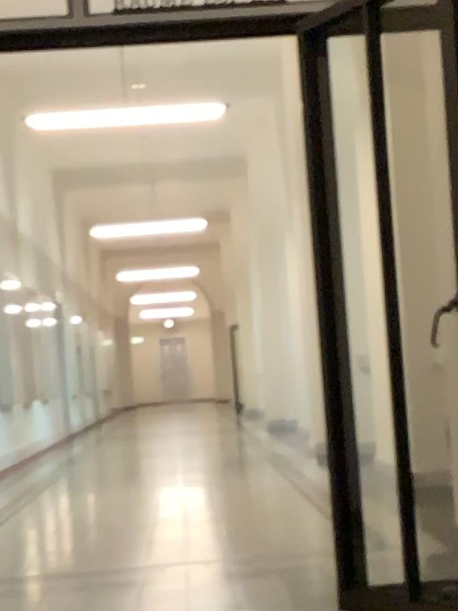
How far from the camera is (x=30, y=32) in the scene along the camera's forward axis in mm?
4641

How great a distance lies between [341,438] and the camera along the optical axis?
4.55m

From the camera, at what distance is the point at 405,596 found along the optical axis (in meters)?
4.19

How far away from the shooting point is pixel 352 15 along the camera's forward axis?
4.36 metres

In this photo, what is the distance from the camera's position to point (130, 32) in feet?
15.2
